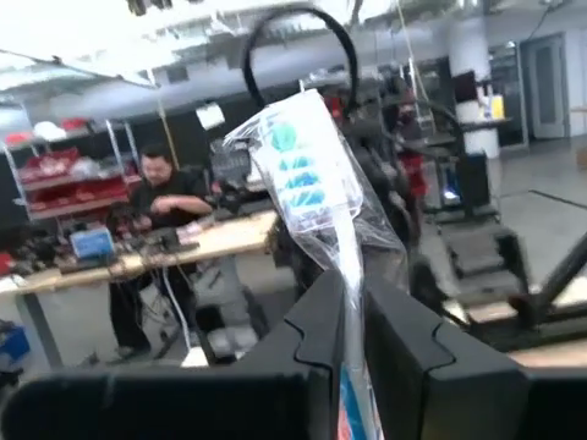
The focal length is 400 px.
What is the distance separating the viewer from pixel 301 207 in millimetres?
116

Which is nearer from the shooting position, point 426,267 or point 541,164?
point 426,267

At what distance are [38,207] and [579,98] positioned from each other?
634.8 centimetres

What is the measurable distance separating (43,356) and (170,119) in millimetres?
2727

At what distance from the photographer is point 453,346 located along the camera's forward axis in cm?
6.3

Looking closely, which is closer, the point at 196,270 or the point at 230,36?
the point at 196,270

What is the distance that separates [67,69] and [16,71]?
53.9 cm

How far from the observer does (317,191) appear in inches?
4.56

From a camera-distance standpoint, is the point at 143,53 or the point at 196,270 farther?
the point at 143,53

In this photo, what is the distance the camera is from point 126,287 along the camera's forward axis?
2627 mm

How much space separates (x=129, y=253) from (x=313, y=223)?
214.2cm

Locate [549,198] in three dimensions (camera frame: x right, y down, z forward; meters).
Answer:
(2.762, -0.232, 4.088)

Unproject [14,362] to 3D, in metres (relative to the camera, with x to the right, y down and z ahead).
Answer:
(-1.866, 0.954, 2.726)

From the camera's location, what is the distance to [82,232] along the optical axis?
85.28 inches

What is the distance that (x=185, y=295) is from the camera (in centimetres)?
235.7

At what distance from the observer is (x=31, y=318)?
2403mm

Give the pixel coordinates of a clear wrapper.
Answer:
[294, 165]

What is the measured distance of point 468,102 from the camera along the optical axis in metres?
3.802
